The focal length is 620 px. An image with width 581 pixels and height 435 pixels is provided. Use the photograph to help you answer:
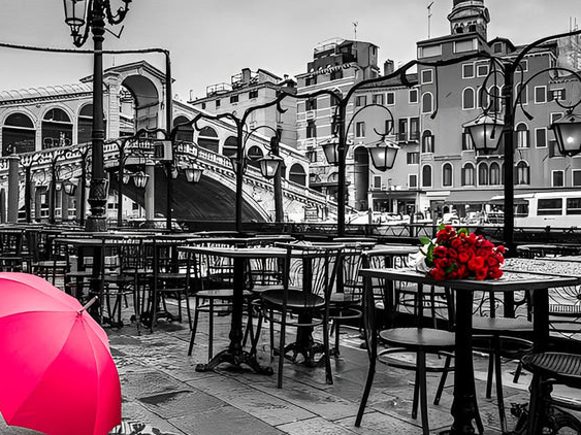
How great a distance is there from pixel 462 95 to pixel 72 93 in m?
27.6

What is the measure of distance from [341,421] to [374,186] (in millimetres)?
42401

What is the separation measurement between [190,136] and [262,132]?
36.7 feet

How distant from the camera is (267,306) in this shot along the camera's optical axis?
476 centimetres

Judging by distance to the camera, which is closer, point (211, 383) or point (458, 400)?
point (458, 400)

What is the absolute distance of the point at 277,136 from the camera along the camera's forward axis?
45.8 ft

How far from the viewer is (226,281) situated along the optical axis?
8792 mm

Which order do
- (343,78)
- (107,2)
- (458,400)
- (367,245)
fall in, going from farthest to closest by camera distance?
(343,78)
(107,2)
(367,245)
(458,400)

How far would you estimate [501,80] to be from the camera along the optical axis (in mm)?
41759

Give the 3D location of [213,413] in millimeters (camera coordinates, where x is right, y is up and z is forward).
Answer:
(-452, -1141, 3645)

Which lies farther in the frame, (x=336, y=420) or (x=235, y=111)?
(x=235, y=111)

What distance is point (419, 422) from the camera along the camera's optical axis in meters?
3.66

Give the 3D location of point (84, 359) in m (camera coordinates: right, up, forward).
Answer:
(-0.88, -0.61, 2.63)

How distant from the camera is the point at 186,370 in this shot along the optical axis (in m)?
4.63

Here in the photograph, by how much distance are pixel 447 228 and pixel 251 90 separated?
54787mm

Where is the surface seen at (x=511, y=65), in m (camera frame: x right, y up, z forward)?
(1.93, 1.34, 5.60)

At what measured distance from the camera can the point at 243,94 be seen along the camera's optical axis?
191ft

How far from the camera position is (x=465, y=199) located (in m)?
40.5

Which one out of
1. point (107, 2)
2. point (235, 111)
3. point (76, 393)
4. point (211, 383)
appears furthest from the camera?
point (235, 111)

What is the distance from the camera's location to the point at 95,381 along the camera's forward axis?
104 inches

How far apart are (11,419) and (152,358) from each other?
2508 mm

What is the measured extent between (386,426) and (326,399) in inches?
22.4

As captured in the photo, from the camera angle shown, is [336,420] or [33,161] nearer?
[336,420]
